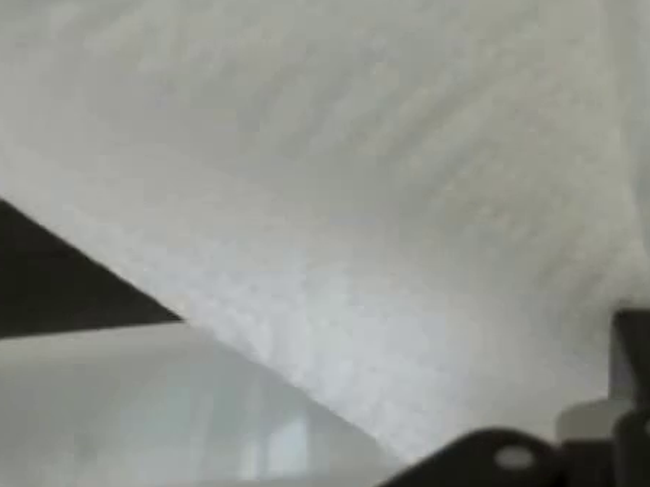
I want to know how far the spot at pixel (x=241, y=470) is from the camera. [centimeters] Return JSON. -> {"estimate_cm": 25.7}
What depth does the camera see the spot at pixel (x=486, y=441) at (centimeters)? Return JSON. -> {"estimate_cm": 12.0}
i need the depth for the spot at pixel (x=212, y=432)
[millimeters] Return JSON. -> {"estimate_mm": 256}
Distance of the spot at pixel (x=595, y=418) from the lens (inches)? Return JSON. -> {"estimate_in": 5.4}
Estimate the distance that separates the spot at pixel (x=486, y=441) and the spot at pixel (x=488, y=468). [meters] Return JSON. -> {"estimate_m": 0.005}
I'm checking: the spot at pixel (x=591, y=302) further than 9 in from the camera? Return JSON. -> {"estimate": false}
